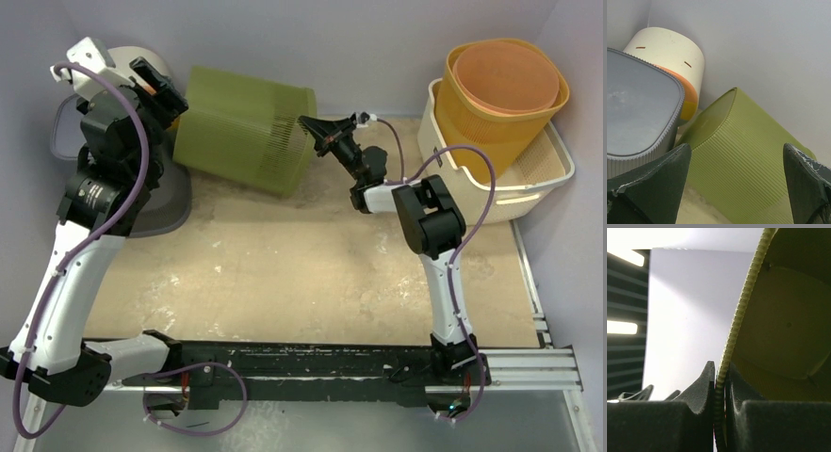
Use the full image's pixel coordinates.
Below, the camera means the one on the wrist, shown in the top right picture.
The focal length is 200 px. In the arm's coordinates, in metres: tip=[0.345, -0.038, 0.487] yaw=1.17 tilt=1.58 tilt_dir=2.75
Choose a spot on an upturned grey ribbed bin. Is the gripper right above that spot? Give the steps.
Upturned grey ribbed bin: pixel (608, 107)
Going straight down, the gripper lands at: (684, 211)
Gap right in the picture ≈ -0.144 m
Gap up in the picture ≈ 0.128 m
Picture right, in the arm's axes = (cos(yaw), sin(yaw)) = (cos(1.17), sin(1.17)) = (0.390, 0.921)
Picture up, in the arm's axes = (-sin(yaw), cos(yaw)) = (-0.921, 0.390)
Move = gap right * picture right + gap up * picture up = -0.144 * (0.390, 0.921) + 0.128 * (-0.921, 0.390) = (-0.174, -0.083) m
Target = tip + move = (0.345, -0.038) + (-0.174, -0.083) = (0.171, -0.121) m
Length of the move = sqrt((-0.174)^2 + (-0.083)^2) = 0.193 m
Lined up (within 0.02 m)? 0.193 >= 0.02, so no
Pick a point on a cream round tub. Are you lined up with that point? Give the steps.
Cream round tub: pixel (671, 51)
Going straight down, the gripper lands at: (684, 211)
Gap right in the picture ≈ -0.106 m
Gap up in the picture ≈ 0.370 m
Picture right, in the arm's axes = (cos(yaw), sin(yaw)) = (cos(1.17), sin(1.17)) = (0.390, 0.921)
Picture up, in the arm's axes = (-sin(yaw), cos(yaw)) = (-0.921, 0.390)
Move = gap right * picture right + gap up * picture up = -0.106 * (0.390, 0.921) + 0.370 * (-0.921, 0.390) = (-0.382, 0.047) m
Target = tip + move = (0.345, -0.038) + (-0.382, 0.047) = (-0.037, 0.009) m
Length of the move = sqrt((-0.382)^2 + 0.047^2) = 0.385 m
Lined up (within 0.02 m)? 0.385 >= 0.02, so no
